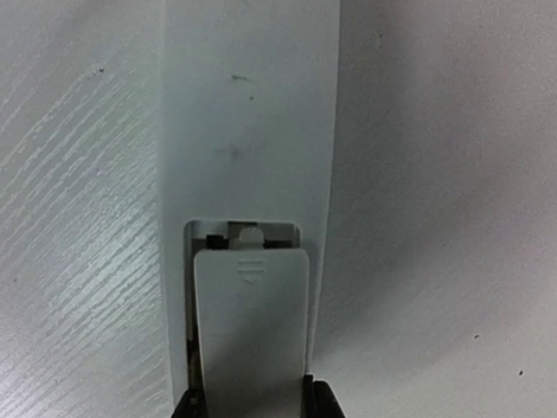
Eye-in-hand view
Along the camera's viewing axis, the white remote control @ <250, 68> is 7.4 cm out.
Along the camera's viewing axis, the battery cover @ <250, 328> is 8.7 cm out.
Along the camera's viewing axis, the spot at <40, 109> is 9.1 cm out.
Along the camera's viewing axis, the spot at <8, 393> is 11.3 cm out.
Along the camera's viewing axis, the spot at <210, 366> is 8.9 cm out.
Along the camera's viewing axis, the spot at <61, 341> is 10.9 cm out.
